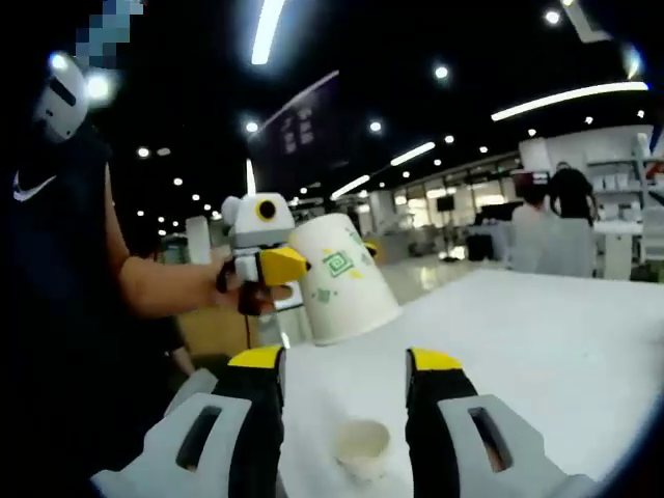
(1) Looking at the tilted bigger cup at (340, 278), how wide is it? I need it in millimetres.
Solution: 53 mm, roughly.
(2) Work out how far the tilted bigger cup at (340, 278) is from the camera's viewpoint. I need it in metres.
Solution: Somewhere near 0.136 m.
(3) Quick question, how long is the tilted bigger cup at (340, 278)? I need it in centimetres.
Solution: 8.3 cm end to end.
